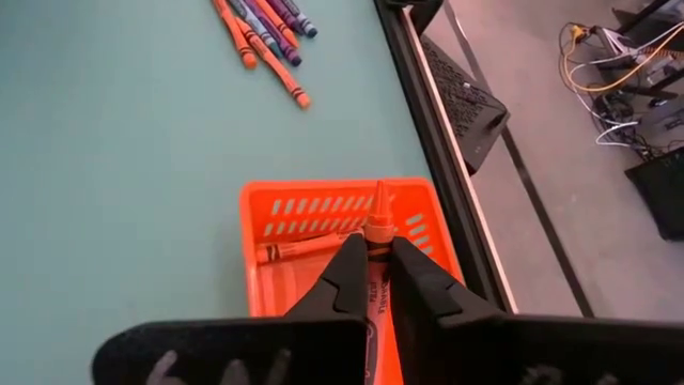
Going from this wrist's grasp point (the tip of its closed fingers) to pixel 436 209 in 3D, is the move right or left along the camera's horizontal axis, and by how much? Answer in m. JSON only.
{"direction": "right", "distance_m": 0.041}

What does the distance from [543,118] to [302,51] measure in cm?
207.5

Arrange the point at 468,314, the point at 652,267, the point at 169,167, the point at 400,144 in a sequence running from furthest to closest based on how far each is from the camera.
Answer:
the point at 652,267, the point at 400,144, the point at 169,167, the point at 468,314

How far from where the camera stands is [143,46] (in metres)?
0.237

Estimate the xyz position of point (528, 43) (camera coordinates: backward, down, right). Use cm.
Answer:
(-231.1, -101.2, 120.4)

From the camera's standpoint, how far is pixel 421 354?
7.1cm

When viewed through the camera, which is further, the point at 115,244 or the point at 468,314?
the point at 115,244

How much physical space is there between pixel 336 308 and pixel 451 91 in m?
0.778

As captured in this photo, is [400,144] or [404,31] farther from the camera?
[404,31]

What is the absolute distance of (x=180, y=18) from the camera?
0.258 metres

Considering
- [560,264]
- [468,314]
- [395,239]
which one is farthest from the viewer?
[560,264]

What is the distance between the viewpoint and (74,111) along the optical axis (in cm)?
20.3

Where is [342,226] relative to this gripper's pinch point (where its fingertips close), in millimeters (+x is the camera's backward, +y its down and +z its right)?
(-107, 1, -14)

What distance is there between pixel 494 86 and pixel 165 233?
2071mm

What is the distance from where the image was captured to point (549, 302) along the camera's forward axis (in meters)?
1.410

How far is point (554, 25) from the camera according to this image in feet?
8.467

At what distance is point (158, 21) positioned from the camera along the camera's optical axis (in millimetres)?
249

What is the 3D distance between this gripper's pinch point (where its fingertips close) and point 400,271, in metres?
0.024

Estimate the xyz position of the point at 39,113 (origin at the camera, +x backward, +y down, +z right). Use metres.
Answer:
(-0.195, -0.046, -0.176)

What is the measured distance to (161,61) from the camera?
9.37 inches

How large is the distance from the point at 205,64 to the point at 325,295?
237 mm

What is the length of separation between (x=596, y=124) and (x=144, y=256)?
2669 millimetres

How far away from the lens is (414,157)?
0.294 metres

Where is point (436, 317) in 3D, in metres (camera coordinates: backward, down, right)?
(-0.062, 0.022, 0.016)

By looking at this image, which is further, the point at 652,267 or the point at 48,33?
the point at 652,267

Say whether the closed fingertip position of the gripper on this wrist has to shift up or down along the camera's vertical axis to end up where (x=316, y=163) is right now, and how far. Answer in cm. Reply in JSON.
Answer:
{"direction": "up", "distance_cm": 4.1}

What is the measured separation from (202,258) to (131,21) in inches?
6.93
